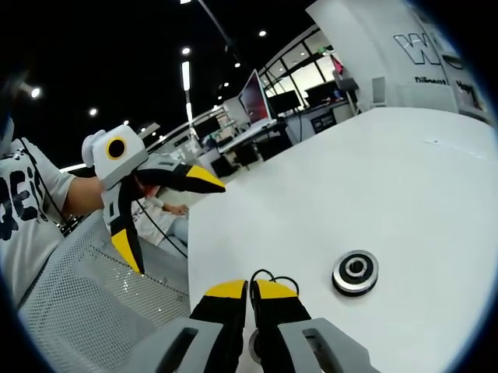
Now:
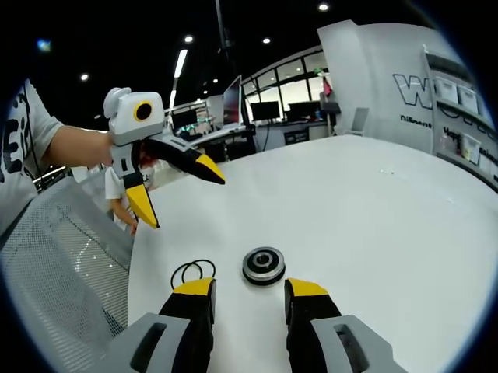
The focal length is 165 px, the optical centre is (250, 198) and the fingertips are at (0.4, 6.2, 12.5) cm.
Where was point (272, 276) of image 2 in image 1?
[367, 286]
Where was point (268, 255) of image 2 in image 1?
[362, 261]
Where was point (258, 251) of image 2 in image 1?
[350, 256]
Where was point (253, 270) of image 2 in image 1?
[346, 280]
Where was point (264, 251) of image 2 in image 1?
[357, 256]
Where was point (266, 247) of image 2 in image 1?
[356, 251]
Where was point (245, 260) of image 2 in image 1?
[336, 268]
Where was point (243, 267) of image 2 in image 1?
[335, 278]
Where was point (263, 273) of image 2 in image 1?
[357, 284]
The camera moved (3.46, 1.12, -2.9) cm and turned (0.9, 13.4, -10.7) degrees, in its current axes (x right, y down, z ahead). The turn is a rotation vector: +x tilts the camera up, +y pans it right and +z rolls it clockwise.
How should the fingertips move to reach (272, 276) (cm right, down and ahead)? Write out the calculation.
Same point in image 1: (367, 286)
Lens distortion: too large to triangulate
Depth by eye ≈ 13.6 cm
Right of the camera ≈ 2.0 cm
Down from the camera ≈ 7.0 cm
From the fingertips = (right, down, depth) - fingertips = (2.0, 7.0, 13.6) - (0.4, 6.2, 12.5) = (1.6, 0.8, 1.1) cm
Would the fingertips close on that exact spot? maybe
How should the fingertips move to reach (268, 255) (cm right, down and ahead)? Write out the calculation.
Same point in image 1: (362, 261)
Lens distortion: too large to triangulate
Depth by eye ≈ 15.4 cm
Right of the camera ≈ 1.8 cm
Down from the camera ≈ 5.6 cm
From the fingertips = (right, down, depth) - fingertips = (1.8, 5.6, 15.4) - (0.4, 6.2, 12.5) = (1.4, -0.6, 2.9) cm
Would the fingertips close on that exact spot? no
